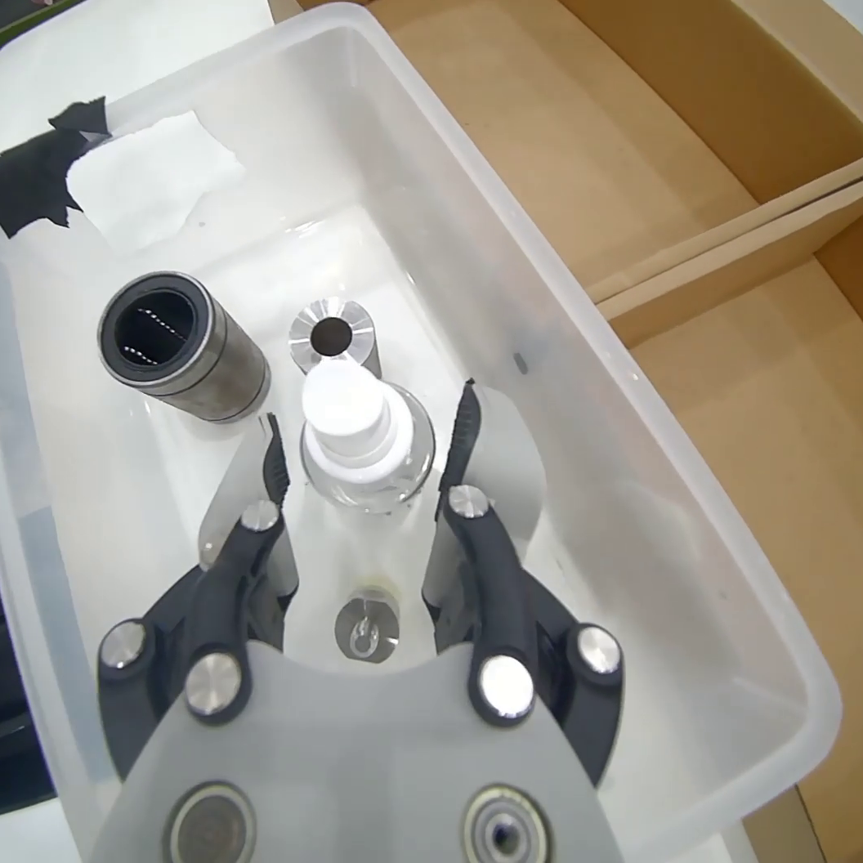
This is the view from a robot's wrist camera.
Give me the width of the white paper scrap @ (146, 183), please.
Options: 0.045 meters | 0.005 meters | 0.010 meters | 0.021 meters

0.045 meters

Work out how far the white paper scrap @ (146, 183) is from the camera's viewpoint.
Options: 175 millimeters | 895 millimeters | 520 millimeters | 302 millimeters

175 millimeters

